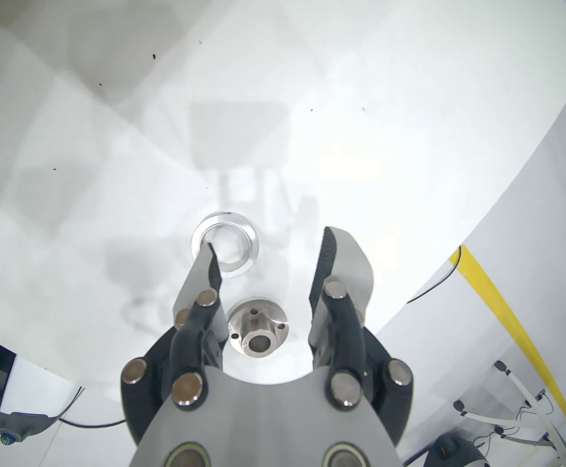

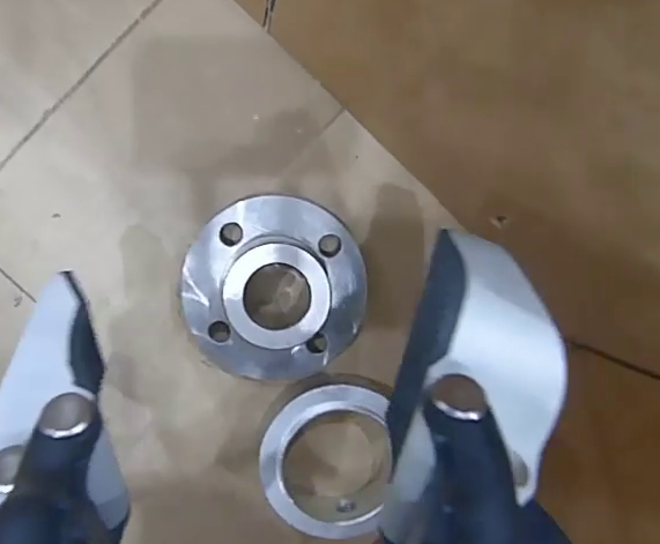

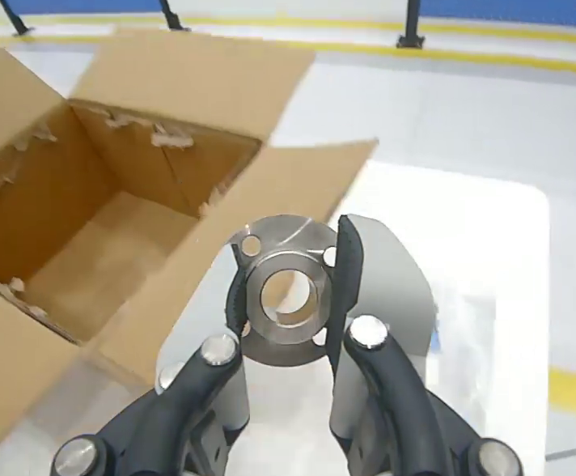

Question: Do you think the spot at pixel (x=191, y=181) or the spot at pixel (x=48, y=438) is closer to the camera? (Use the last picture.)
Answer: The spot at pixel (x=48, y=438).

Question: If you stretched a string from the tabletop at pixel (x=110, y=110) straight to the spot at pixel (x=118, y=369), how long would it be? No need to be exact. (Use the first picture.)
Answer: About 209 mm.

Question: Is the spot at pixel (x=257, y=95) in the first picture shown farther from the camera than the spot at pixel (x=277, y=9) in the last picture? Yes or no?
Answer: No.

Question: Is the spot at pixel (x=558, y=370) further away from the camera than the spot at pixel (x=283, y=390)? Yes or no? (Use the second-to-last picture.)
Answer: No.

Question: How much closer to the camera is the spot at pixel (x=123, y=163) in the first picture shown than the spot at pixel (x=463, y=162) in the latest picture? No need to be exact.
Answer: 1311 mm.

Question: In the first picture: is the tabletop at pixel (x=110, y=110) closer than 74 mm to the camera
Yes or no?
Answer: No.

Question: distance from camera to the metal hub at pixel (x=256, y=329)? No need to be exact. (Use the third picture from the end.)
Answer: About 171 mm.

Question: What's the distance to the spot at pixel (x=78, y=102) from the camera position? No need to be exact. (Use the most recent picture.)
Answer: About 490 mm.

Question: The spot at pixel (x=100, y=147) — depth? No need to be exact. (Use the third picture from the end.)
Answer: About 136 mm.

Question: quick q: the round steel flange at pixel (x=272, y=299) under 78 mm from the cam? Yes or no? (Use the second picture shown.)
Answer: No.

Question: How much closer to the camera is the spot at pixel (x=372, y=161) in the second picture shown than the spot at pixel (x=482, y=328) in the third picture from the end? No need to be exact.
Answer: 958 mm.

